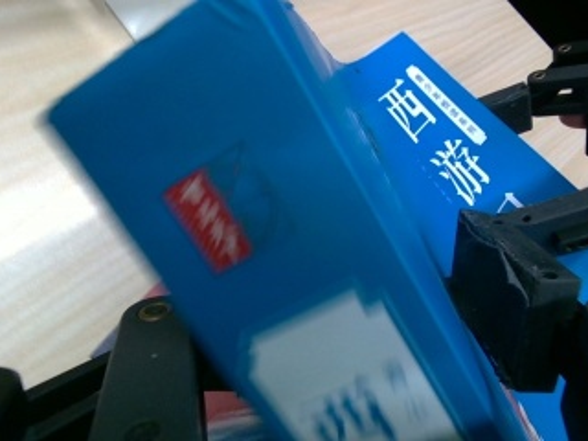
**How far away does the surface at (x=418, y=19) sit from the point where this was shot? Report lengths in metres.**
I'd estimate 0.370 metres.

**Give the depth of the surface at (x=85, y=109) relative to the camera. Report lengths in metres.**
I'd estimate 0.075 metres.

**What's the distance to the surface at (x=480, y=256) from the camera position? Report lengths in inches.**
The camera is 3.4 inches from the surface at (x=480, y=256).

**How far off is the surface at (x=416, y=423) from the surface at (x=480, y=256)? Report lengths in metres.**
Best guess: 0.038 metres.

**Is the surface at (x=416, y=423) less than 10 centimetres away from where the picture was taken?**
yes

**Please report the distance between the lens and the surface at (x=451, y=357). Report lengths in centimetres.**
Somewhere near 6.8 centimetres.

